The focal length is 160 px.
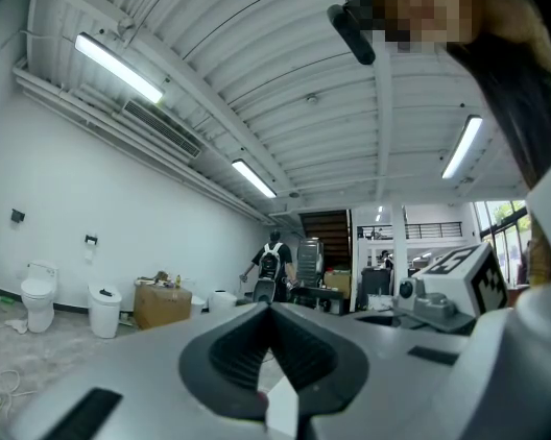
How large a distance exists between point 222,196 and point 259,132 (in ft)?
5.073

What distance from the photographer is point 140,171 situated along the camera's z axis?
196.0cm

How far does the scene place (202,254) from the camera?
293.1 cm

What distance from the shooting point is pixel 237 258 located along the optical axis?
3792 millimetres

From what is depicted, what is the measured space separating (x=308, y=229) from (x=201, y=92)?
3.899 meters

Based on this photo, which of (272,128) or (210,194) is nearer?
(272,128)

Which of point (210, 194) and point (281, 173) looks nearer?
point (281, 173)

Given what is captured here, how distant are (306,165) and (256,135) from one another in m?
0.958

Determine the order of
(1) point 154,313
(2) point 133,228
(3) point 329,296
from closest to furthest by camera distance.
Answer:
1. (1) point 154,313
2. (2) point 133,228
3. (3) point 329,296

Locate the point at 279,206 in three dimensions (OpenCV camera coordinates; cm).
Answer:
(9.5, -34.0, 407.3)

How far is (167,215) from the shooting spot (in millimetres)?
2358

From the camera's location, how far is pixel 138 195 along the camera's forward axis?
6.341 feet

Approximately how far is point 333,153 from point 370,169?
757mm

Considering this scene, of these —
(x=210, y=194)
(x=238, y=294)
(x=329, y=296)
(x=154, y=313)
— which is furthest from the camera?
(x=238, y=294)

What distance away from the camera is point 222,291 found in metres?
3.126

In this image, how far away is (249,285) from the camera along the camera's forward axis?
4.139 metres

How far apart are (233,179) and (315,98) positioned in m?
2.211

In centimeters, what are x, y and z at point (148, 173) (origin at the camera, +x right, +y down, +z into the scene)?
(-204.9, -77.9, 208.5)

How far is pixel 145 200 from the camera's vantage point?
2034 mm

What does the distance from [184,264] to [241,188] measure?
198.3 cm

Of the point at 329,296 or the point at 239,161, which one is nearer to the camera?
the point at 239,161

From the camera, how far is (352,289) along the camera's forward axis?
287.9cm

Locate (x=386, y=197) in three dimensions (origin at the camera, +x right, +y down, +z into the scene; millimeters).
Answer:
(2295, -478, 2885)
